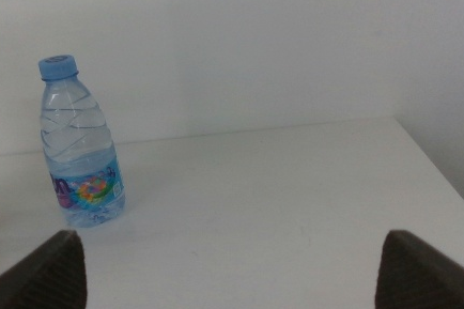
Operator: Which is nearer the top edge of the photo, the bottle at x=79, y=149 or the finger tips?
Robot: The bottle at x=79, y=149.
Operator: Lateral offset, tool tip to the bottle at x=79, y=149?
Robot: 4.9 in left.
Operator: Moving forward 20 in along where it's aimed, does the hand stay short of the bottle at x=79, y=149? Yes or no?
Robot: No.
